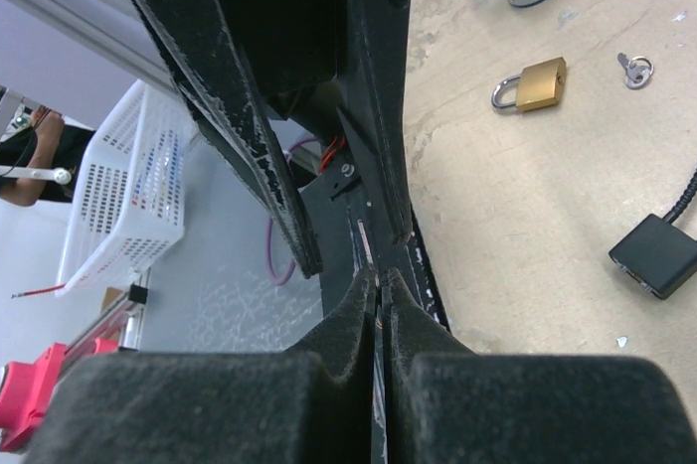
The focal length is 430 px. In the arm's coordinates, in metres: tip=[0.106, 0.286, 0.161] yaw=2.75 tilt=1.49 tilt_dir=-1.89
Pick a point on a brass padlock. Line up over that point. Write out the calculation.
Brass padlock: at (531, 84)
Spot straight below the gripper: (558, 364)
Offset right in the picture ≈ 0.031 m (as if seen from straight overhead; perspective puts the point's pixel left of the landing spot)
Offset up in the picture ≈ 0.196 m
Picture right, in the arm's axes = (cos(yaw), sin(yaw)) = (cos(2.75), sin(2.75)) = (-0.924, 0.382)
Picture up, in the arm's axes = (-sin(yaw), cos(yaw)) = (-0.382, -0.924)
Move = offset right × picture right + offset up × picture up = 0.031 × (-0.924, 0.382) + 0.196 × (-0.382, -0.924) = (-0.104, -0.169) m
New position = tip + move = (0.106, 0.286) + (-0.104, -0.169) = (0.002, 0.117) m
Length of the move = √((-0.104)² + (-0.169)²) = 0.198 m
Lined up before moving (within 0.02 m)? 0.198 ≥ 0.02, so no
